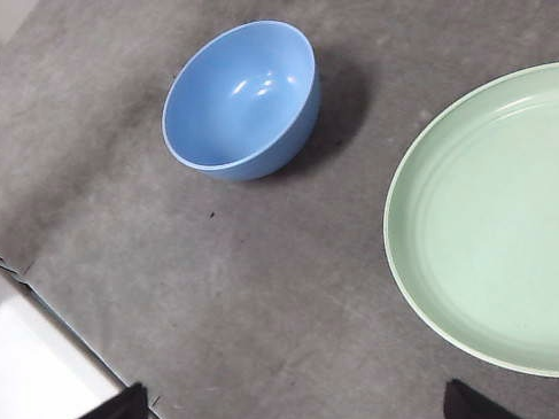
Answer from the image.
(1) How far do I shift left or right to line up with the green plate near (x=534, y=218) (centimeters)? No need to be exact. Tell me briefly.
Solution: Best guess: 15 cm to the right.
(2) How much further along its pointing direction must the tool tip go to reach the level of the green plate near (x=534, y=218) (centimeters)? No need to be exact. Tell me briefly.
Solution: 21 cm forward.
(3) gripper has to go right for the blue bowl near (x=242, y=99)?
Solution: No
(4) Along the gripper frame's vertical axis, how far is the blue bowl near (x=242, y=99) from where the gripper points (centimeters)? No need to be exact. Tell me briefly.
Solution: That's 5 cm up, gripper frame.
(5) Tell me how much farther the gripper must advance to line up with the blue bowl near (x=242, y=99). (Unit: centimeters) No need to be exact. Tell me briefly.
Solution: About 38 cm along the axis.
